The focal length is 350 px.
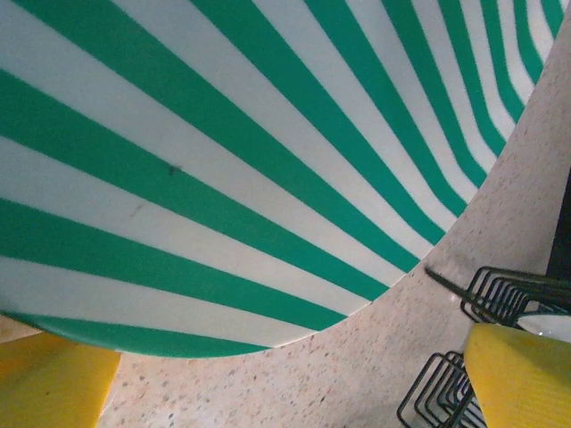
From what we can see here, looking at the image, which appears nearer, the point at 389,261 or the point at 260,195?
the point at 260,195

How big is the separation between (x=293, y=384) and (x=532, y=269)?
0.42 meters

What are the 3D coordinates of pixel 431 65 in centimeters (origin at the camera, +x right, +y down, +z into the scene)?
(5.4, -5.5, 12.7)

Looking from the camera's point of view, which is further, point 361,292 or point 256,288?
point 361,292

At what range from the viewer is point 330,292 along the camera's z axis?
0.434 ft

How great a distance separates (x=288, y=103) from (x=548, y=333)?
41.6cm

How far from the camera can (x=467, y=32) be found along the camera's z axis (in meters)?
0.13

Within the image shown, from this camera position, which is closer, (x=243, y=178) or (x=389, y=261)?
(x=243, y=178)

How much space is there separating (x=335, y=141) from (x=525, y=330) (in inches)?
16.36

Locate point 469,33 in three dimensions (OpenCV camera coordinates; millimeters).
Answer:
(71, -70, 133)

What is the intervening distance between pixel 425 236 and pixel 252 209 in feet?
0.33

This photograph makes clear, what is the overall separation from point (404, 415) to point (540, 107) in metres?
0.30

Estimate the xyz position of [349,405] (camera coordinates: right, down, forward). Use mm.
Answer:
(46, 140, 251)

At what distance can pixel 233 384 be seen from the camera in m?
0.16

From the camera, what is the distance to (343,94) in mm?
104

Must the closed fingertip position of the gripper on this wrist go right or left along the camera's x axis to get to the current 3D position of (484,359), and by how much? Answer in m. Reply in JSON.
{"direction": "right", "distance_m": 0.048}

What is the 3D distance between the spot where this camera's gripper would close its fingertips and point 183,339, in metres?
0.03

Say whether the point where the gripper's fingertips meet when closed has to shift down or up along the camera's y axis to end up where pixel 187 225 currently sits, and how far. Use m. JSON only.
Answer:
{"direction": "up", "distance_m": 0.031}

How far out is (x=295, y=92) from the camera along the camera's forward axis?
93 millimetres

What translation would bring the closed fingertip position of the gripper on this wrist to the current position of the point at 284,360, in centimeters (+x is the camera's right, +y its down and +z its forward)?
(-0.2, 4.0, 8.1)

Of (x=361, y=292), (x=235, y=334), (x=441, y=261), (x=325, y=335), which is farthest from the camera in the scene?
(x=441, y=261)

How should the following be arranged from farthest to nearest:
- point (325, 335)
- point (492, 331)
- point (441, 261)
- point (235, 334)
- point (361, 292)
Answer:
point (441, 261), point (325, 335), point (361, 292), point (235, 334), point (492, 331)

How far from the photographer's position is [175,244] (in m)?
0.09

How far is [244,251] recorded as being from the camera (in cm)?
10.2

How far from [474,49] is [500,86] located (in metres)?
0.03

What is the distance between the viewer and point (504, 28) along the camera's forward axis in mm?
145

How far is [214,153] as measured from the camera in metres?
0.09
